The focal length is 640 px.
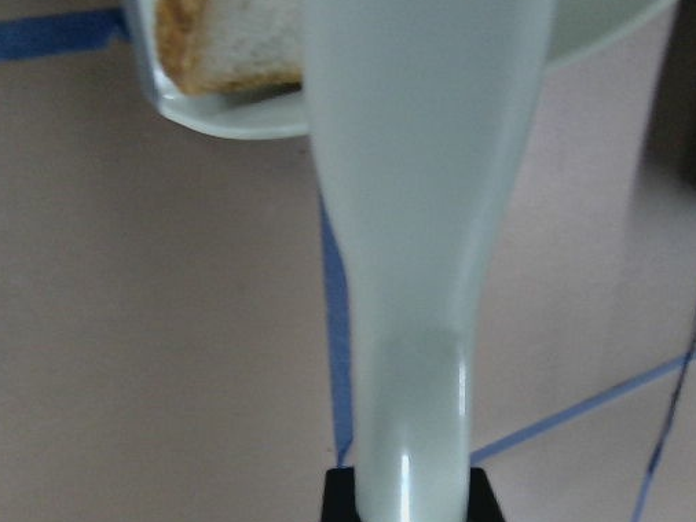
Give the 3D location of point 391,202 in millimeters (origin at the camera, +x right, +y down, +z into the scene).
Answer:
(8, -11, 124)

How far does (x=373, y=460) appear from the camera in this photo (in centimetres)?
13.2

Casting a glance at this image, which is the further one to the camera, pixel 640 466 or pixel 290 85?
pixel 640 466

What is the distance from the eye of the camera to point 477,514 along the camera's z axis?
13.3 centimetres

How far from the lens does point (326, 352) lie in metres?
0.289

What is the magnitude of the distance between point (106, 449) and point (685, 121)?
327 millimetres

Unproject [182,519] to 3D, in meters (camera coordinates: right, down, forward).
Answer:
(-0.075, 0.117, 0.286)

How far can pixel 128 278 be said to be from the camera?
22.3 cm

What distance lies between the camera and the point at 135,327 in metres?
0.233

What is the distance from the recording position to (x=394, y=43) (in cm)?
11.2

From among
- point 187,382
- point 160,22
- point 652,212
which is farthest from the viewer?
point 652,212

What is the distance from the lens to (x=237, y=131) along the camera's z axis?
214 millimetres

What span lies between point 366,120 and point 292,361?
0.583 ft

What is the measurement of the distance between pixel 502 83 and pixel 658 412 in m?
0.469

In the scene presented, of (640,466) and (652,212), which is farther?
(640,466)

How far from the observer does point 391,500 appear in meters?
0.130

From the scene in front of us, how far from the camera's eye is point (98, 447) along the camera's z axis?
0.246 metres

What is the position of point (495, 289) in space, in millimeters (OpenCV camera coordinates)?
(78, 15, 334)

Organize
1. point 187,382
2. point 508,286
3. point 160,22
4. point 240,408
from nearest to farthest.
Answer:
point 160,22 < point 187,382 < point 240,408 < point 508,286

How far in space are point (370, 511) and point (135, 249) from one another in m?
0.130

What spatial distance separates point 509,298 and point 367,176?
0.238 metres

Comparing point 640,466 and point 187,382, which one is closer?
point 187,382

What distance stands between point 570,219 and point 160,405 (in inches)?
8.95
